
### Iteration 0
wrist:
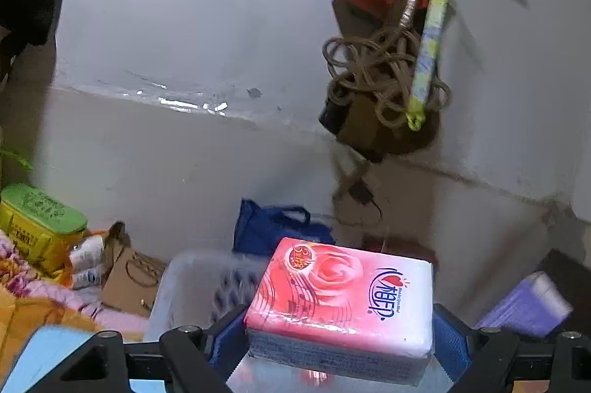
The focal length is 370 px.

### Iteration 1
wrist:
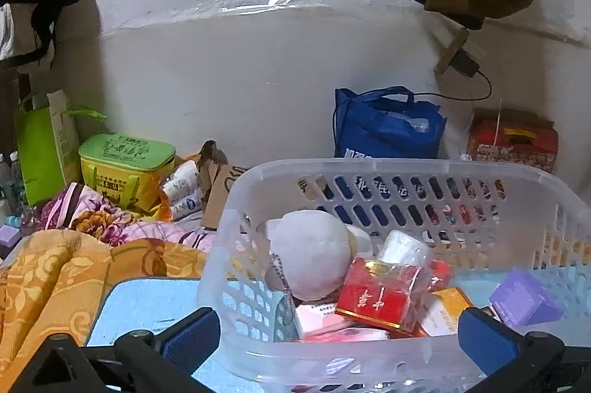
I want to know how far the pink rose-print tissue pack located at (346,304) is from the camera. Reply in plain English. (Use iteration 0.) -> The depth of the pink rose-print tissue pack located at (346,304) is 13.2 cm.
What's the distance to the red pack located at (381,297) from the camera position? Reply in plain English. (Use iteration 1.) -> The red pack located at (381,297) has a depth from the camera of 24.6 cm.
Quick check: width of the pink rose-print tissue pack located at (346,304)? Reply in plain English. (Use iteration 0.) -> To fit around the pink rose-print tissue pack located at (346,304), the fingers should spread 6.6 cm.
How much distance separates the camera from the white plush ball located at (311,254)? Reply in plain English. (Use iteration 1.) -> Measured from the camera, the white plush ball located at (311,254) is 26.7 cm away.
